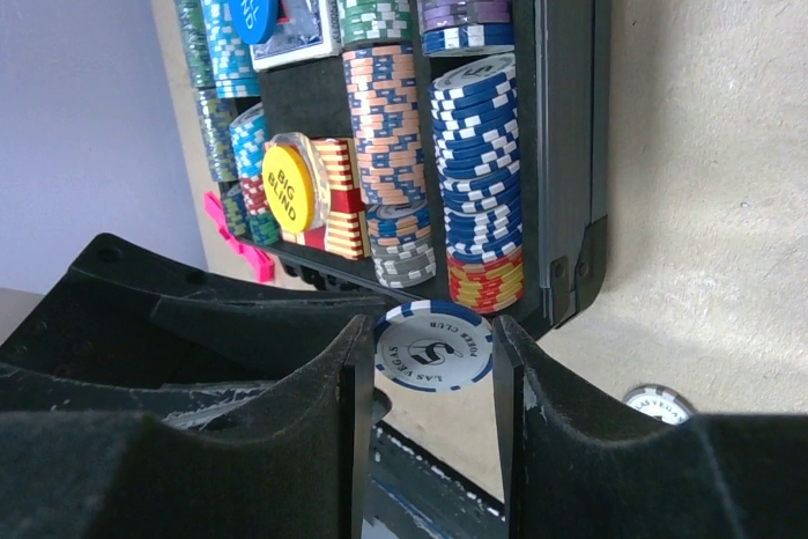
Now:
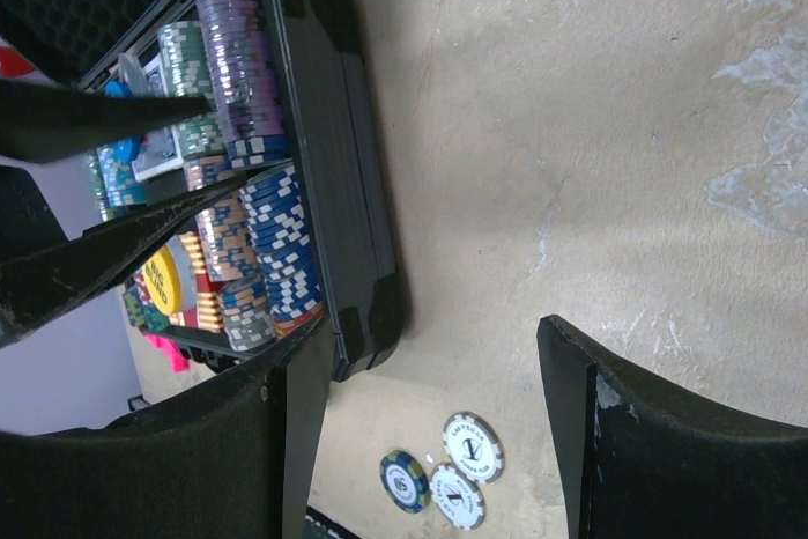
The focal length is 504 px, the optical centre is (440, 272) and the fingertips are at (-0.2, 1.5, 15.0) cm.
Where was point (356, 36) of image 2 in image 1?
out of view
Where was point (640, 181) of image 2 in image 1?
out of view
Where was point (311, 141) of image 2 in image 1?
[554, 38]
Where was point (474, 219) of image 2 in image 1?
[745, 161]
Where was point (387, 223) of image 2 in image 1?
[606, 154]
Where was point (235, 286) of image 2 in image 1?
[389, 210]
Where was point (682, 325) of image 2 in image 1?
out of view
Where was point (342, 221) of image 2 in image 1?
[568, 151]
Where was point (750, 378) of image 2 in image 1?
out of view
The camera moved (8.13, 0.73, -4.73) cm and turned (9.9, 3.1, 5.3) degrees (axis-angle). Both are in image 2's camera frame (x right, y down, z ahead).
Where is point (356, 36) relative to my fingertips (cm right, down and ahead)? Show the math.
Same point in image 1: out of view, so can't triangulate
Depth: about 24.8 cm
Right of the camera = (x - centre x) * depth / focal length = (356 - 440) * 24.8 / 504 = -4.1 cm
Down from the camera = (y - centre y) * depth / focal length = (36 - 272) * 24.8 / 504 = -11.6 cm
Offset = (right, down, depth) - fingertips = (-4.1, -11.6, 24.8) - (-0.2, 1.5, 15.0) = (-3.9, -13.1, 9.8) cm
Would closing now pinch that exact spot? no
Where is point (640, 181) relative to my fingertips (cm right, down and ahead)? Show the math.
Same point in image 1: out of view, so can't triangulate
Depth: about 18.2 cm
Right of the camera = (x - centre x) * depth / focal length = (640 - 440) * 18.2 / 504 = 7.2 cm
Down from the camera = (y - centre y) * depth / focal length = (181 - 272) * 18.2 / 504 = -3.3 cm
Offset = (right, down, depth) - fingertips = (7.2, -3.3, 18.2) - (-0.2, 1.5, 15.0) = (7.4, -4.8, 3.2) cm
Would closing now pinch that exact spot? no
